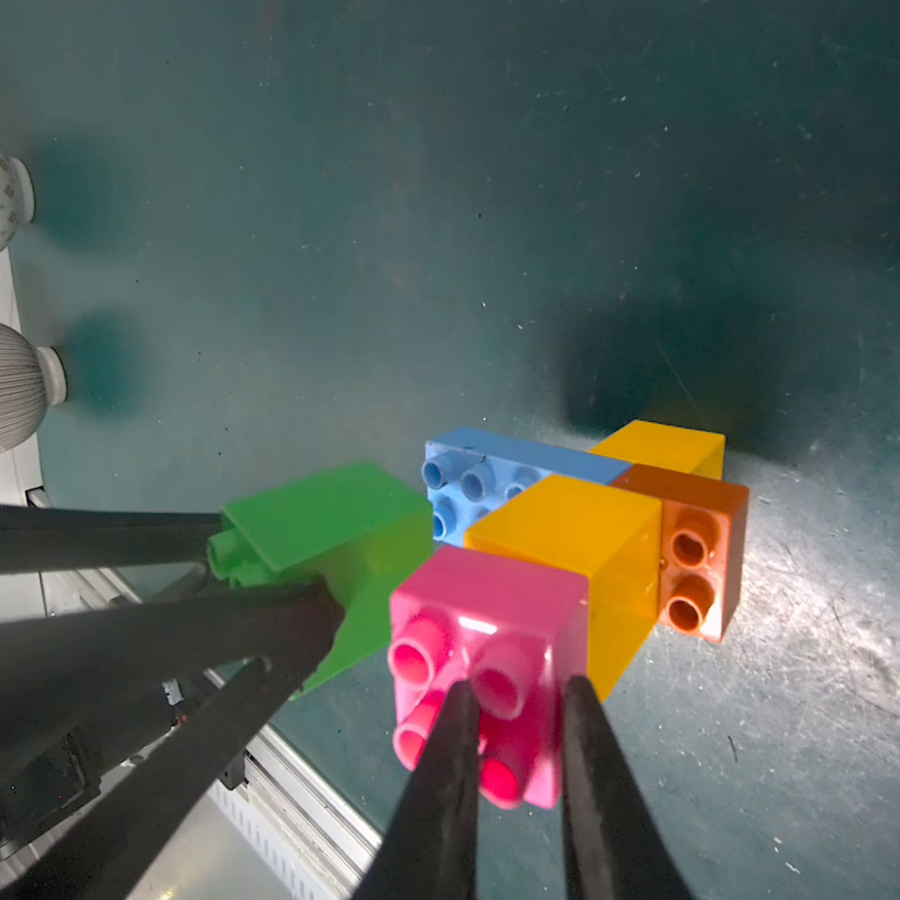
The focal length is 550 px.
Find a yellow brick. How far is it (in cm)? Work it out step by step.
Location: (578, 526)
Edge pixels: (531, 487), (652, 624)
Size in the image = √((652 − 531)² + (624 − 487)²) = 183 px
True size ≈ 4.1 cm
Distance = focal length × true size / size in the image = 550 × 4.1 / 183 = 12.3 cm
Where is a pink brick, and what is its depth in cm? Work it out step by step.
Location: (485, 615)
Edge pixels: (388, 658), (561, 694)
Size in the image = √((561 − 388)² + (694 − 658)²) = 177 px
True size ≈ 3.0 cm
Distance = focal length × true size / size in the image = 550 × 3.0 / 177 = 9.3 cm
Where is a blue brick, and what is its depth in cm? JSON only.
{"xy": [480, 467], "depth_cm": 16.0}
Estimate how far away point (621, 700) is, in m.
0.219
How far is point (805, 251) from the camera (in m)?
0.160
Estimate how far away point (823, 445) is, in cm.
16.5
